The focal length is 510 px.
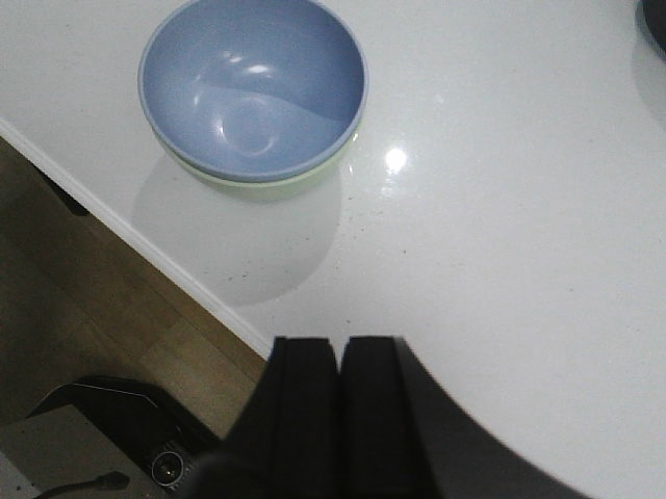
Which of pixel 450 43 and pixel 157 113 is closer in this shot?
pixel 157 113

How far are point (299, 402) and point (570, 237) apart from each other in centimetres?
31.3

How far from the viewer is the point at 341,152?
11.99 inches

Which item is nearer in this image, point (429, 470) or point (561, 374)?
point (429, 470)

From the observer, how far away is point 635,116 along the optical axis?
395 millimetres

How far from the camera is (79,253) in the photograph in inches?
44.63

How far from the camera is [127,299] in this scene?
109.7 centimetres

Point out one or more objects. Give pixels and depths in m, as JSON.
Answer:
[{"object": "green bowl", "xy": [273, 187], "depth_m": 0.293}, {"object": "blue bowl", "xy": [252, 87], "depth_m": 0.361}]

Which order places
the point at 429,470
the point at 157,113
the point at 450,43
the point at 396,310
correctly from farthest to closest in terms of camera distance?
the point at 450,43 > the point at 396,310 > the point at 157,113 > the point at 429,470

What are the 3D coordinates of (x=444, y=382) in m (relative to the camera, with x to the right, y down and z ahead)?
(0.069, 0.087, 0.310)

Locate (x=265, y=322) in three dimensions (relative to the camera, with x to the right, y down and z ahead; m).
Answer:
(-0.040, 0.053, 0.320)

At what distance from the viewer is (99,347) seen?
3.460ft

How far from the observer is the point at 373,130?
1.248 feet

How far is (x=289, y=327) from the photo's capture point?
12.56 inches

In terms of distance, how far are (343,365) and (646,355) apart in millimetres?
294

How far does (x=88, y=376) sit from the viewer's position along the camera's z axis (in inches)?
40.17

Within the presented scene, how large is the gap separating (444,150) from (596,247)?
0.122m

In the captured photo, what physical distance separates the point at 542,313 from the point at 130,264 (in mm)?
982
